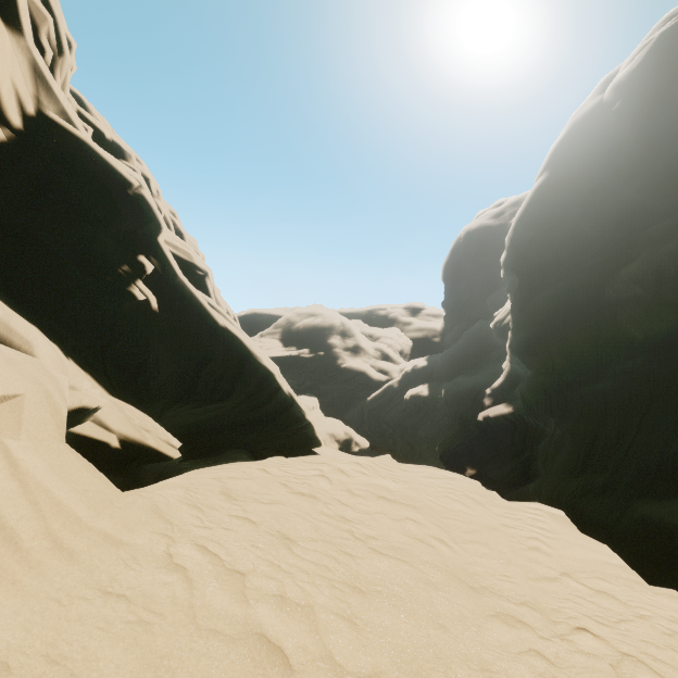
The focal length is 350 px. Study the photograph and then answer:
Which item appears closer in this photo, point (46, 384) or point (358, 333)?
point (46, 384)

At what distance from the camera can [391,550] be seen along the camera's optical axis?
4.78 meters

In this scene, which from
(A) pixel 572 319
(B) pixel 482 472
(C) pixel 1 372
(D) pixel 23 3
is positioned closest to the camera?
(C) pixel 1 372

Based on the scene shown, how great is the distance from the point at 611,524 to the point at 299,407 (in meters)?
15.8

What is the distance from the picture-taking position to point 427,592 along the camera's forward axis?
161 inches

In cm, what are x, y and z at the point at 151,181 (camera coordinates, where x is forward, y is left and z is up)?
(1577, 858, 717)

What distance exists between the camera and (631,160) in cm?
2115

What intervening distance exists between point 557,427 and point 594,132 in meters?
20.3

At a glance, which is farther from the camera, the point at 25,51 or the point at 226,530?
the point at 25,51

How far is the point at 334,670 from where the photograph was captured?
9.66 feet

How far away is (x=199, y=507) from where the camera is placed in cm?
463

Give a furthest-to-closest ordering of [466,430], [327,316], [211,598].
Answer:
[327,316], [466,430], [211,598]

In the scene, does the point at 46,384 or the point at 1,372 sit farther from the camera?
the point at 46,384

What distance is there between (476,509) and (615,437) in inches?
726

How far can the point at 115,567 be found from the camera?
324 cm

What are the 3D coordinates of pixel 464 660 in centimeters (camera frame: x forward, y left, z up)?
(332, -118, -304)

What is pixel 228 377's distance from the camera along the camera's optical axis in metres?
14.7

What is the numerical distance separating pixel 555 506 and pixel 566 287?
15.2 meters

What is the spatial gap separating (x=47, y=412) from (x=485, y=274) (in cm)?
8089

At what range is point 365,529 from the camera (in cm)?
523

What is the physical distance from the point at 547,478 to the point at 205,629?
2700 centimetres

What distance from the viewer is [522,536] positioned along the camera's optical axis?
21.0 ft

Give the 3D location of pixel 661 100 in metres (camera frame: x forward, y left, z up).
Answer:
(18.68, -17.23, 12.77)
